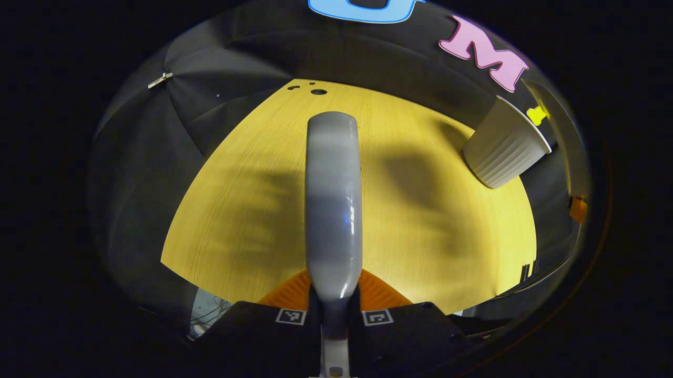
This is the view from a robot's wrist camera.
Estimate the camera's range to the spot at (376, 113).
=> 16.6 in.
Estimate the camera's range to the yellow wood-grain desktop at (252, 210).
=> 8.8 in.
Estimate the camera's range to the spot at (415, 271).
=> 8.2 in.
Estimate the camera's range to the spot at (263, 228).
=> 8.3 in.
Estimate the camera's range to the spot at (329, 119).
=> 4.8 in.
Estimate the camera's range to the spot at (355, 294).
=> 3.8 in.
